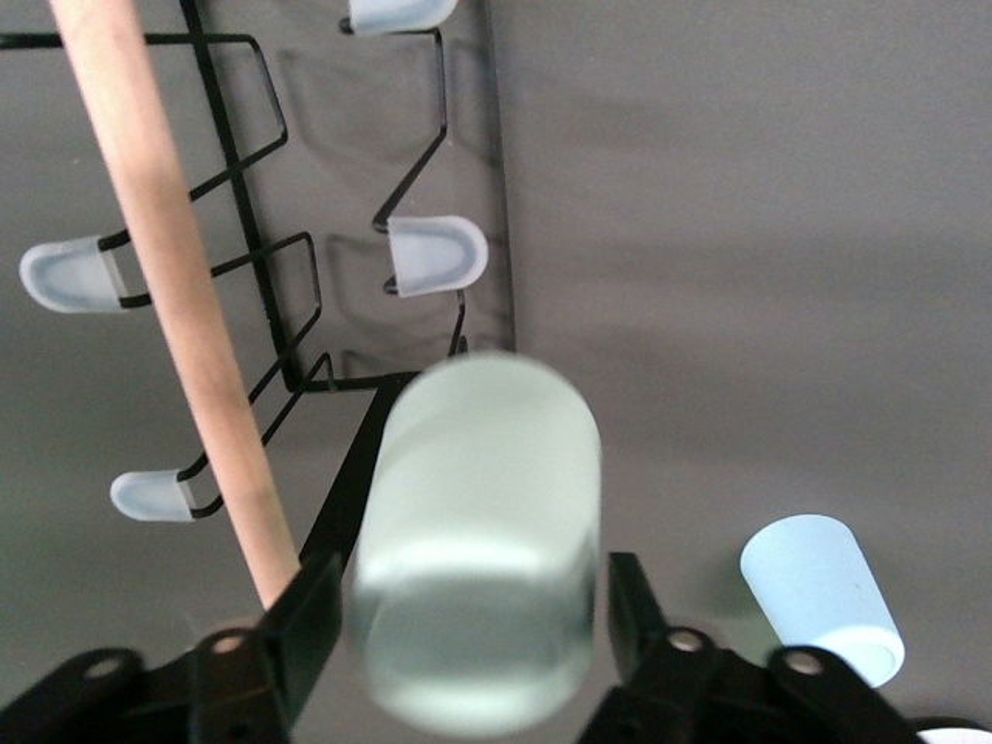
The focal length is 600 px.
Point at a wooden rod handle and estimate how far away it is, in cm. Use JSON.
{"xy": [101, 30], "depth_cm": 11.5}
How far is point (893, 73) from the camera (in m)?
0.27
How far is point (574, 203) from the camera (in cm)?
29.7
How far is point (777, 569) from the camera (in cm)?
37.0
